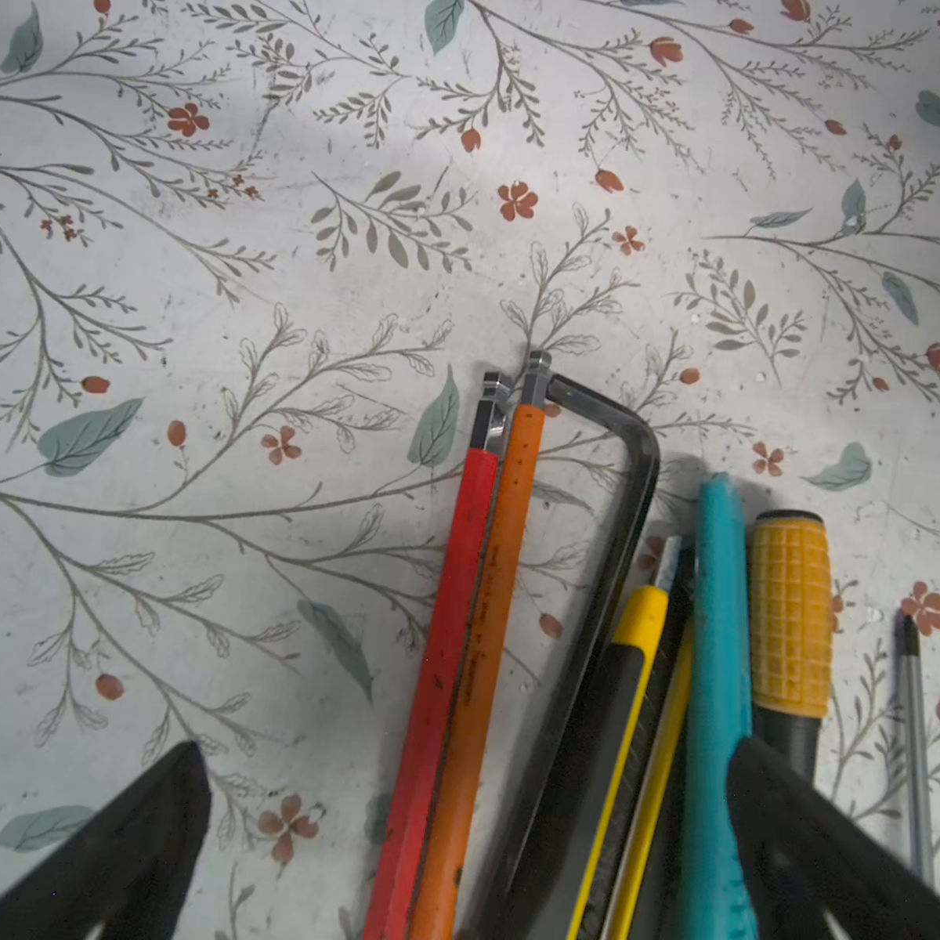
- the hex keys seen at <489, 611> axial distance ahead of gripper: 6 centimeters
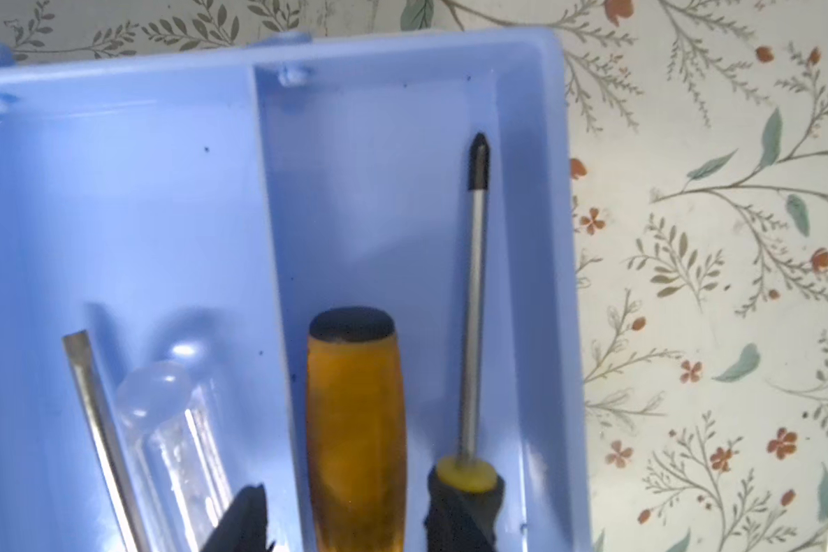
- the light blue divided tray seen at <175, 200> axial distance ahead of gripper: 4 centimeters
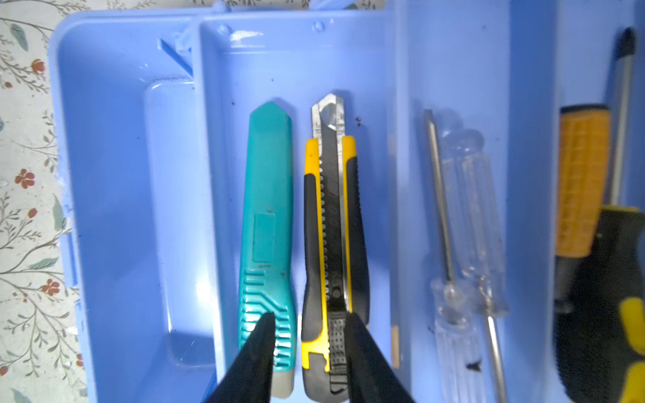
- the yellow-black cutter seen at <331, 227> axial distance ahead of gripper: 4 centimeters
